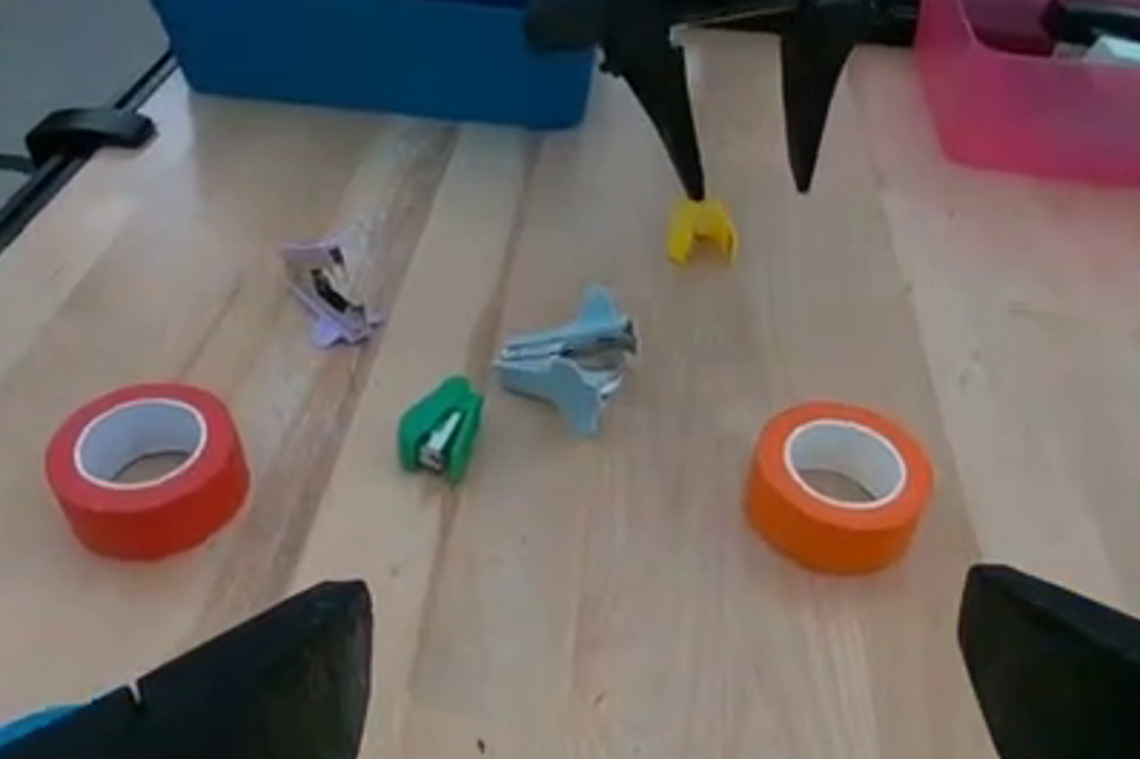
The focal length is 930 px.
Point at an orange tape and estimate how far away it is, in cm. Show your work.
Pixel: (843, 537)
Edges: (756, 452), (915, 524)
Apparent size = √((915 - 756)² + (524 - 452)²) = 175 px
Actual size ≈ 5.8 cm
Distance = focal length · actual size / apparent size = 930 · 5.8 / 175 = 30.8 cm
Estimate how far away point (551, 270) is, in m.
0.436
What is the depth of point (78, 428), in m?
0.311
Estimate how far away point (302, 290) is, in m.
0.399
